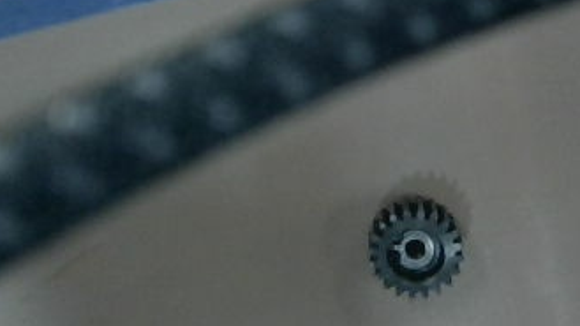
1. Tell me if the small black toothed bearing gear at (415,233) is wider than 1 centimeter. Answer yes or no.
yes
